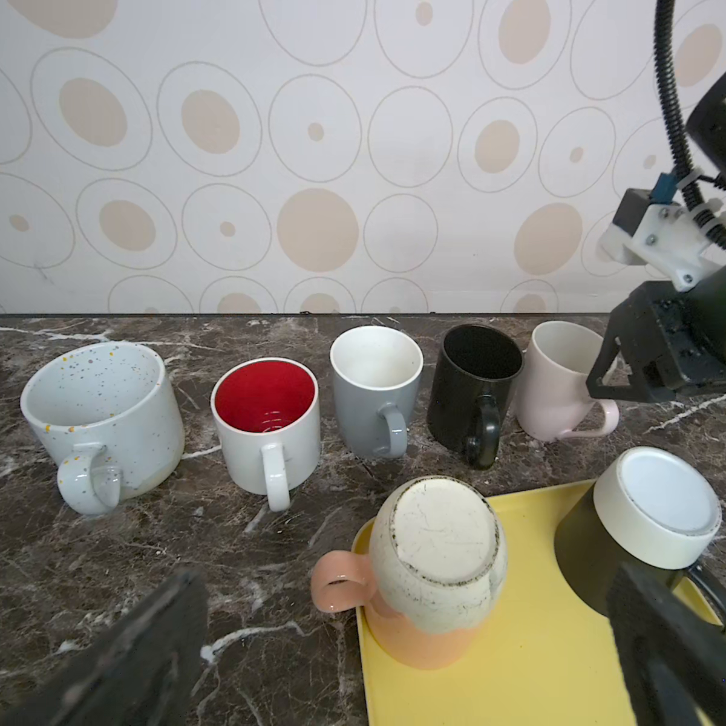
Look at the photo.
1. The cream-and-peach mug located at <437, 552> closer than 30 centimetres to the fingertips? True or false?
True.
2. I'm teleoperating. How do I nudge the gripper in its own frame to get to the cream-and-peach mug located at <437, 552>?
Right by 1.9 centimetres, down by 11.2 centimetres, forward by 10.5 centimetres.
